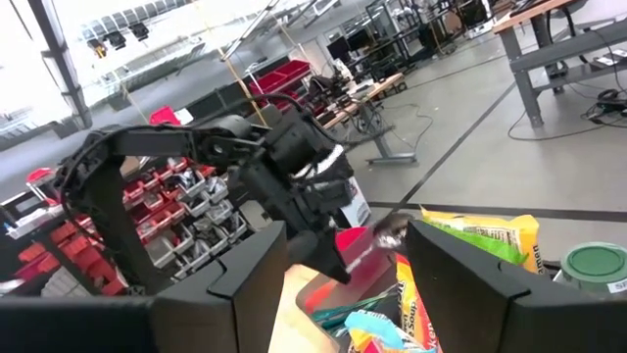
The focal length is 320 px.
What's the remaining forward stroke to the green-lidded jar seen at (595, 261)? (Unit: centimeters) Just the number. 11.0
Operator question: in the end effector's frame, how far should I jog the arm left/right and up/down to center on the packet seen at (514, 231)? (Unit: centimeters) 17.0 to the right, then 8.9 down
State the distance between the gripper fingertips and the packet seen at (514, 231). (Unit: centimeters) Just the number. 24.7
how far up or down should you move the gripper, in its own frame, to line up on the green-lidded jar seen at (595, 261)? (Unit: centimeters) 8.9 down
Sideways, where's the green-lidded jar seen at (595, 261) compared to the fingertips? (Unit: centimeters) 20.6 to the right
